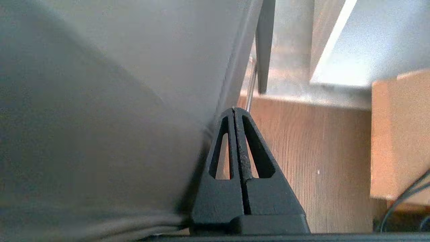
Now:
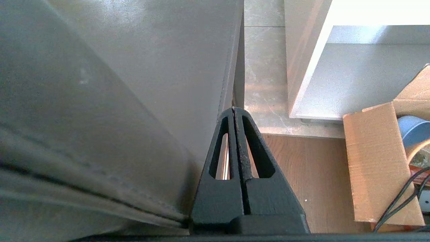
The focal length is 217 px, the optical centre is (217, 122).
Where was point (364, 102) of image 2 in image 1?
[403, 65]
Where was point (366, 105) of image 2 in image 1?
[404, 69]
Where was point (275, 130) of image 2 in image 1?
[293, 98]
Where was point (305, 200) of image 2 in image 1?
[318, 172]
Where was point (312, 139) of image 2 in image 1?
[333, 108]
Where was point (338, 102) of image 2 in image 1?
[369, 66]
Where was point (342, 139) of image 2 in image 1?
[368, 109]
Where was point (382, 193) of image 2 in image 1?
[407, 169]
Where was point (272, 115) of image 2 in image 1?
[291, 81]
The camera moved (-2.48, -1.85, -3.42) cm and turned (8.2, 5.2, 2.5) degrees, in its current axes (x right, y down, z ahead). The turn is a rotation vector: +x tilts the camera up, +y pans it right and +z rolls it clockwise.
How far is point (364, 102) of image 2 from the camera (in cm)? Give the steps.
Match in image 1: (403, 65)
Lens distortion: small
Corrected for the turn = (403, 65) rotated by (-8.2, -5.2, -2.5) degrees = (365, 93)
Shift in y = 93 − 102 = -9 px, too small to triangulate
Depth by eye ≈ 68.7 cm
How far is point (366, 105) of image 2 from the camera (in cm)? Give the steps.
Match in image 1: (404, 69)
Lens distortion: small
Corrected for the turn = (404, 69) rotated by (-8.2, -5.2, -2.5) degrees = (366, 97)
Shift in y = 97 − 105 = -8 px, too small to triangulate
Depth by eye ≈ 68.2 cm
